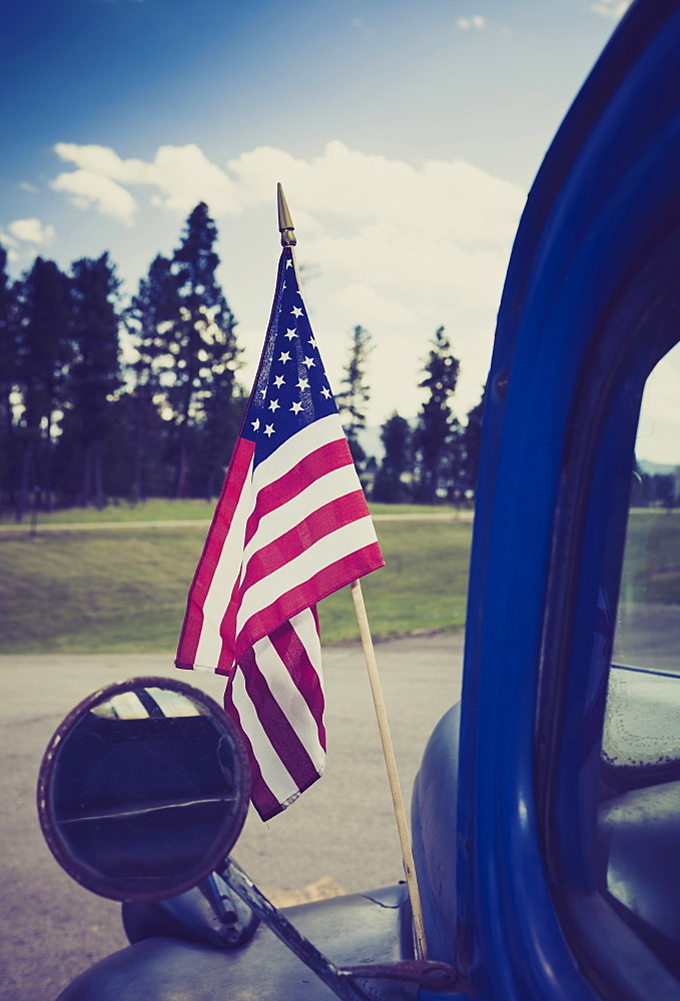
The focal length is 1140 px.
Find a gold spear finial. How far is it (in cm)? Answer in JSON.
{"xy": [284, 220], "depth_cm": 86.4}
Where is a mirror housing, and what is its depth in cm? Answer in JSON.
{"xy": [144, 790], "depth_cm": 60.9}
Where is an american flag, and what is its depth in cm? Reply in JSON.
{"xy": [279, 556], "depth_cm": 84.1}
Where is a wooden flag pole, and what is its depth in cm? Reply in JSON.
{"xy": [373, 677], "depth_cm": 76.8}
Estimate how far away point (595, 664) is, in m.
0.644
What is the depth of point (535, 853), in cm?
62.4
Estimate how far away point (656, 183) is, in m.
0.548
